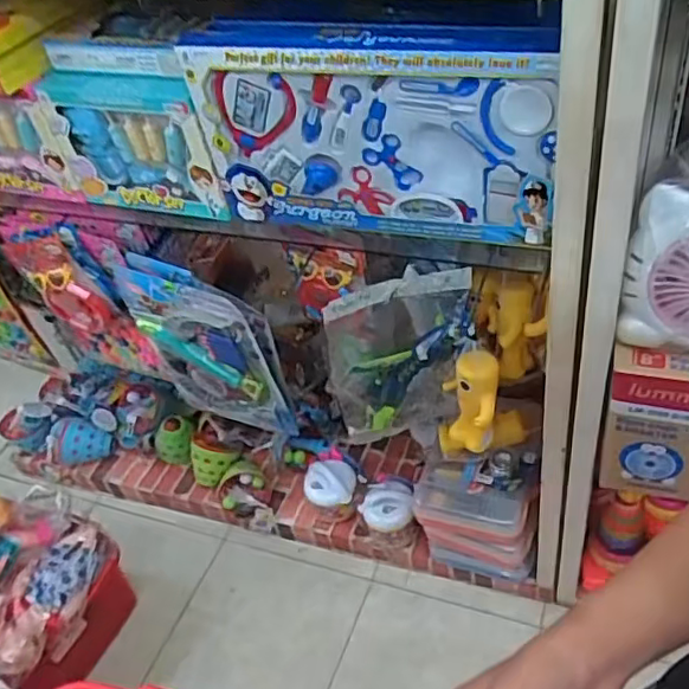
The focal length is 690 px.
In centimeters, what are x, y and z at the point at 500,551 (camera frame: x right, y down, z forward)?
(31.8, 41.5, 136.3)

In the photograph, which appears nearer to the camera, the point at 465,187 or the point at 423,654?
the point at 465,187

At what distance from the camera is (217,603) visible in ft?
5.249

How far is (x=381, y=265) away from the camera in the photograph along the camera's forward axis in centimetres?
118.3

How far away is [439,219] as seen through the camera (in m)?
0.949

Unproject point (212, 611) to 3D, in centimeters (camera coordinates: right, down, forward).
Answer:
(-28.5, 59.3, 158.8)

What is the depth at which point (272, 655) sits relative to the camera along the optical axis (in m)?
1.494

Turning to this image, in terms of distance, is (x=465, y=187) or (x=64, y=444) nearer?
(x=465, y=187)

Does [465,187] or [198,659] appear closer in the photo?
[465,187]

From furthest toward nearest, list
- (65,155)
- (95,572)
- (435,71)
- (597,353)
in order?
(95,572) → (65,155) → (597,353) → (435,71)

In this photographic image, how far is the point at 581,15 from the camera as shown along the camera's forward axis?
2.185ft

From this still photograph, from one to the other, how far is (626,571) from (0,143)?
113.5 centimetres

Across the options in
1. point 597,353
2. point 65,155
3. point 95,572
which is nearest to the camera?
point 597,353

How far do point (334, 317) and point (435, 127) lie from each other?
32.7 cm

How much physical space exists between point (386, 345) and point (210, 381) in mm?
360

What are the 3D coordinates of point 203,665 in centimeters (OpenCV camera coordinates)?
(-28.5, 66.6, 148.5)

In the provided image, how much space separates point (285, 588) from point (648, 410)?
977 mm

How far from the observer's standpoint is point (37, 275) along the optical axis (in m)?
1.366

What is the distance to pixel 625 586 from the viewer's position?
1.416 feet

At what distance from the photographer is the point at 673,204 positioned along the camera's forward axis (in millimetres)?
798

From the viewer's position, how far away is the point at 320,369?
179.1cm

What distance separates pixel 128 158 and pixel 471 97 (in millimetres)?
553

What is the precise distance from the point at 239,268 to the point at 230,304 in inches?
34.25
